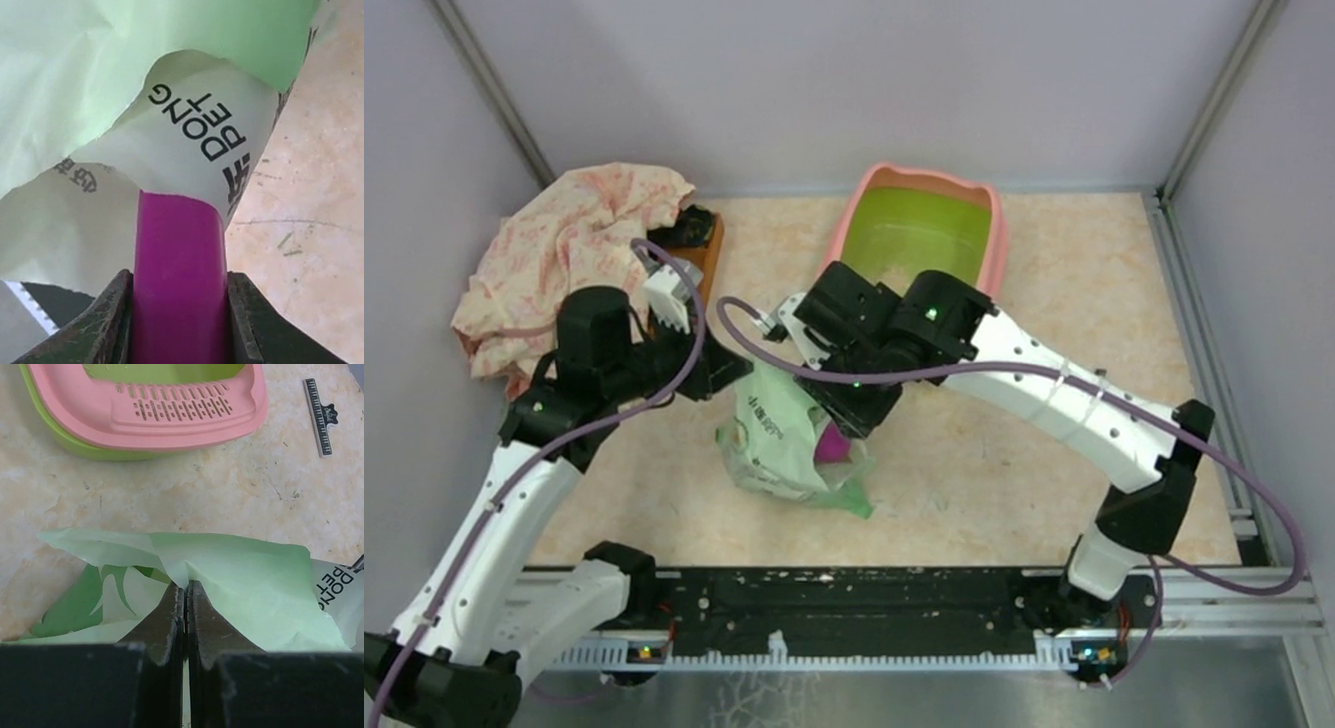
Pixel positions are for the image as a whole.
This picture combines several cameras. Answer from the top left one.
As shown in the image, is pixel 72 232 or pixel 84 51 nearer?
pixel 84 51

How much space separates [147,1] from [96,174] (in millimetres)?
59

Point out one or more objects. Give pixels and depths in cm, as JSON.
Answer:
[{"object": "magenta scoop", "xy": [179, 277], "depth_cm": 12.1}]

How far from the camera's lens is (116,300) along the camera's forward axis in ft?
0.376

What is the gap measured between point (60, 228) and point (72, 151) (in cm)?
3.4

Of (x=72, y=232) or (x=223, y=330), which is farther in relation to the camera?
(x=72, y=232)

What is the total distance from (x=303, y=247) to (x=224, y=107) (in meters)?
0.279

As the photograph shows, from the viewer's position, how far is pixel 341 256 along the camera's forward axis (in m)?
0.403

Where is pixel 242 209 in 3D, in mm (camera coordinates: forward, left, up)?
(399, -46, -21)

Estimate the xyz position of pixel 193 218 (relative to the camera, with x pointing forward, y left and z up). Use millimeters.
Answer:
(133, -3, -9)

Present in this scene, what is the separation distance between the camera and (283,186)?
0.388 meters

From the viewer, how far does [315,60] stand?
0.353 metres

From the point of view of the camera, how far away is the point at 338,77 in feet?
1.166

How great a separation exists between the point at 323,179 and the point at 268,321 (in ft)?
0.969

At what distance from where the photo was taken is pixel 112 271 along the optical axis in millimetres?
177

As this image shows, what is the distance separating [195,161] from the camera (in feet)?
0.464

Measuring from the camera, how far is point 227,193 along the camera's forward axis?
143 millimetres

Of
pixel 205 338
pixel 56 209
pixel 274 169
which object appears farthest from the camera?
pixel 274 169
